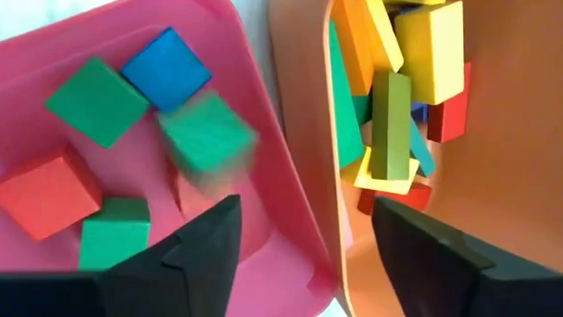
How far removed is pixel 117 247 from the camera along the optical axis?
0.152m

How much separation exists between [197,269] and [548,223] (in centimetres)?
27.7

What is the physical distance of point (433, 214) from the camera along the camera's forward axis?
29.4cm

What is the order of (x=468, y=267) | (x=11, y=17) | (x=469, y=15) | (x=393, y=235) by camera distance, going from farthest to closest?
(x=469, y=15), (x=11, y=17), (x=393, y=235), (x=468, y=267)

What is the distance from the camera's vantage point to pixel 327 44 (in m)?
0.124

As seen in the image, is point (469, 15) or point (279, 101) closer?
point (279, 101)

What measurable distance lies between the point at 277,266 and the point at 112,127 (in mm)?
146

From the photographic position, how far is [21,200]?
12.8 cm

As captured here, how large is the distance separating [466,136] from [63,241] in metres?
0.303

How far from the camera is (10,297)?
0.037m

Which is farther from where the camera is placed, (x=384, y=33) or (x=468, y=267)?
(x=384, y=33)

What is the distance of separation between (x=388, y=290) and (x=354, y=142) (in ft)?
0.412

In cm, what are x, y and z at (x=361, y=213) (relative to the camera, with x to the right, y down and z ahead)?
(7.0, 4.8, 27.0)

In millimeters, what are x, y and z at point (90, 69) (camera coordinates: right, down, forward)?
(-79, -37, 126)

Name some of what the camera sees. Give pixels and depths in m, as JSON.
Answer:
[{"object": "orange bin", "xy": [500, 178], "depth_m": 0.251}, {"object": "green cube", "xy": [208, 136], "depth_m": 0.140}, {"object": "pink tray", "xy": [258, 169], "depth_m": 0.196}]

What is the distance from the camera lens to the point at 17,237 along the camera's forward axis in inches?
6.27

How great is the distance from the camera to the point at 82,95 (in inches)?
5.02

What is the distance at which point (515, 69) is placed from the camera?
21.9 centimetres
